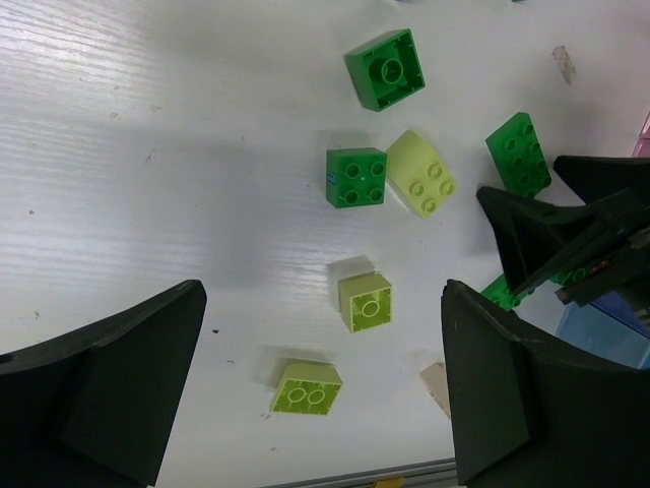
To come at the lime brick located at [418, 173] from its side facing away from the gripper, should you approach it from its right or left, in the camera's view? right
If a waterline drawn on the image rose steadily from its bottom edge, which of the dark green lego located at [384, 70] or the lime brick located at [418, 173] would it reach first? the lime brick
